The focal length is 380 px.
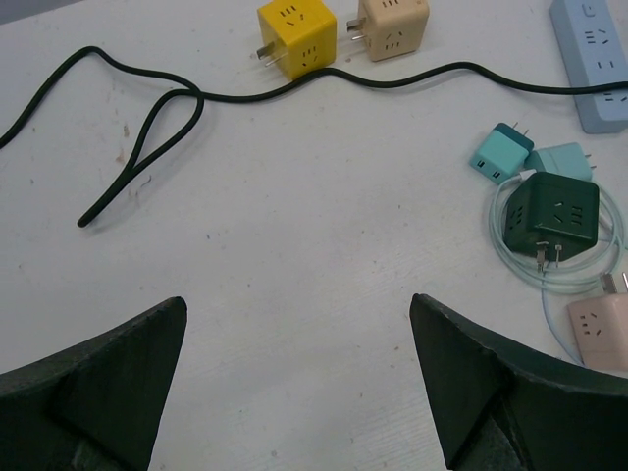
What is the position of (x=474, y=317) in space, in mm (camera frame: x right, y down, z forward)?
(139, 71, 343)

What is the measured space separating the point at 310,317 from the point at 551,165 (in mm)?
264

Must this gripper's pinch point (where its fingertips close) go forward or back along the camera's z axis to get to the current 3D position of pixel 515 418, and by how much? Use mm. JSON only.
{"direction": "back", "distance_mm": 73}

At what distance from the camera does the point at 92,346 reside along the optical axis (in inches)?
3.74

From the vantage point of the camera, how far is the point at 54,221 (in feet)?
1.241

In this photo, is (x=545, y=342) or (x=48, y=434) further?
(x=545, y=342)

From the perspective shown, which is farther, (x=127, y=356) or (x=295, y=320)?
(x=295, y=320)

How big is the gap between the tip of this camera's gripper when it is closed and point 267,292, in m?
0.211

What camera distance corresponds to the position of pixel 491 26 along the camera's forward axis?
0.436 meters

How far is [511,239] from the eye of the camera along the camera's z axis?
13.37 inches

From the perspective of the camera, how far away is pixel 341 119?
40.5 cm

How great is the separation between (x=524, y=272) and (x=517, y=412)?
31.7 cm

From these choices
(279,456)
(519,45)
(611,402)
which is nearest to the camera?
(611,402)

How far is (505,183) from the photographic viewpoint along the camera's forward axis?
0.367 m

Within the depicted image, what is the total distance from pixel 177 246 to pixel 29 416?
1.037 feet

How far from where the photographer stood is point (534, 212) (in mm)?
312

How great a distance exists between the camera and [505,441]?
7.9 cm

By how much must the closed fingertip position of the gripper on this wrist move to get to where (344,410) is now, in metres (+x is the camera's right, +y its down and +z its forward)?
(0.029, 0.121, 0.175)

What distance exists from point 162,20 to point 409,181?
0.349 meters

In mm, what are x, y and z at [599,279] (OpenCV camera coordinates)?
(258, 37, 350)

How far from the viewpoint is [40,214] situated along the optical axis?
0.381 m

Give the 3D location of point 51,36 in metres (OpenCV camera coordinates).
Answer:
(-0.317, -0.238, 0.445)

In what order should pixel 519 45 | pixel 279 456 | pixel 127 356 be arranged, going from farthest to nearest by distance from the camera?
1. pixel 519 45
2. pixel 279 456
3. pixel 127 356

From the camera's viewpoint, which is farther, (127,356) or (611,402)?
(127,356)

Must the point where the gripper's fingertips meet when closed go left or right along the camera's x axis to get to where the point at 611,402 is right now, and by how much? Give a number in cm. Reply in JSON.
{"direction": "right", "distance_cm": 4.8}

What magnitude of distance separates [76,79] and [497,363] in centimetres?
51.0

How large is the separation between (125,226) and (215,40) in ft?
0.776
